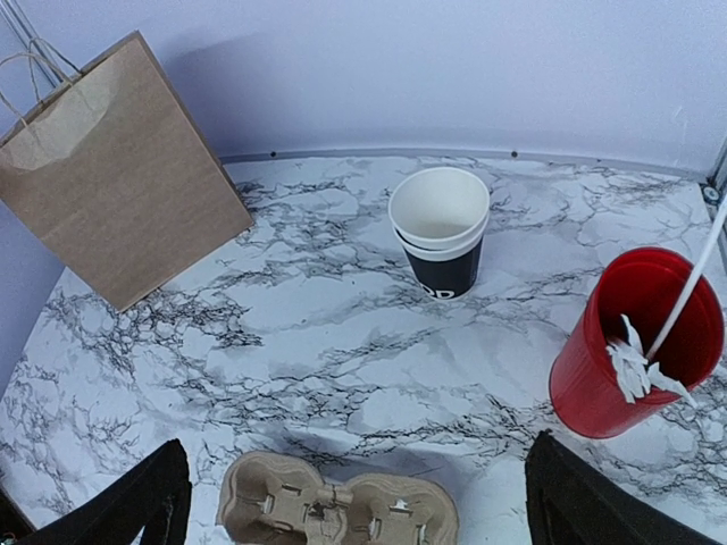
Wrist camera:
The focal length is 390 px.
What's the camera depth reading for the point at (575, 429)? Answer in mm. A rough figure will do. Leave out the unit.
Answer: 296
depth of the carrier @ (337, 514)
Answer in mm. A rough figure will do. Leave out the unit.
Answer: 279
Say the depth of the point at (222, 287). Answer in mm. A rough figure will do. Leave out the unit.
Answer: 511
